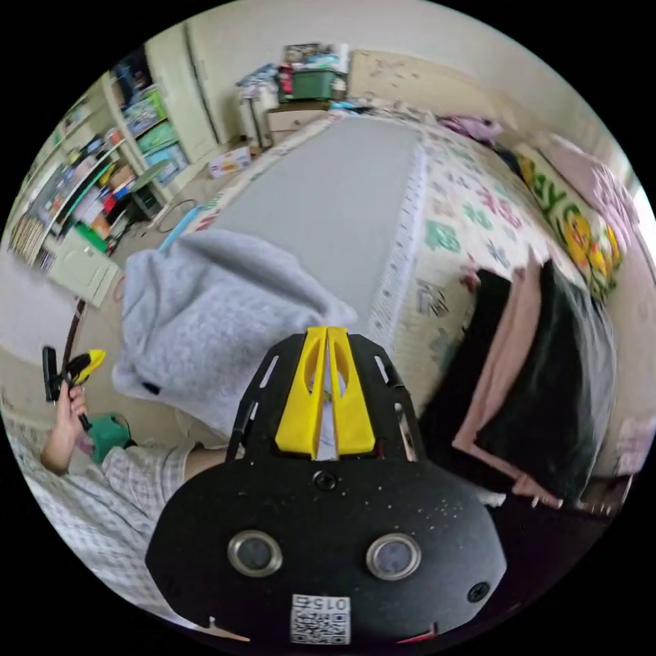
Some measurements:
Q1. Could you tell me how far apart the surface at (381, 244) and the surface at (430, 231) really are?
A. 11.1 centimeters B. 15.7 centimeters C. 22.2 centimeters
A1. B

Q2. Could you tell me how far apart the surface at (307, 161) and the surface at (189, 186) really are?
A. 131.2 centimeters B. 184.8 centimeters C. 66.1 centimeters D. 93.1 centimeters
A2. B

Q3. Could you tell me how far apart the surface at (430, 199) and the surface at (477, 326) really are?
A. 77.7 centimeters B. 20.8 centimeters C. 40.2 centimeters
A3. C

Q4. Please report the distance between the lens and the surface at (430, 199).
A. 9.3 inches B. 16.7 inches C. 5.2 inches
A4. B

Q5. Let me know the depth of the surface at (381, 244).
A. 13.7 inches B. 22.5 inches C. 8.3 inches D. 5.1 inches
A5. A

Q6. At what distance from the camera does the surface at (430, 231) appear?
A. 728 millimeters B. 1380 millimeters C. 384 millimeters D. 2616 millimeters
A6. C

